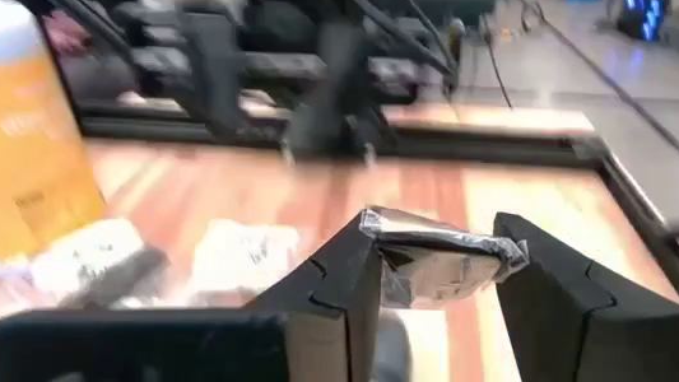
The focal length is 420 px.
- remaining stroke from the gripper tips to the yellow-labelled container at (46, 196): 21.3 centimeters
- left/right shift for the yellow-labelled container at (46, 196): 30.6 centimeters left
